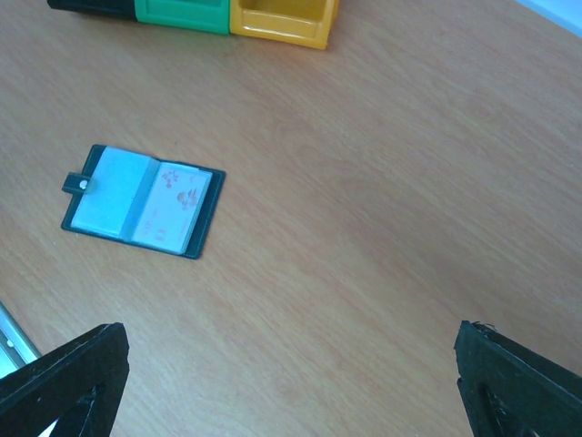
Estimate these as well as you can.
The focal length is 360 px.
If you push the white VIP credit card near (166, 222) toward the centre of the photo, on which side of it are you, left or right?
left
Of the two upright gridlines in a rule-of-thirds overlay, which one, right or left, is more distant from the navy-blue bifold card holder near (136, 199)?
right
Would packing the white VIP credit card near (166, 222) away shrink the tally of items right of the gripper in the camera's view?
no
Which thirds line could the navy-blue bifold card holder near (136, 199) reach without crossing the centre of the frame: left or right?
left
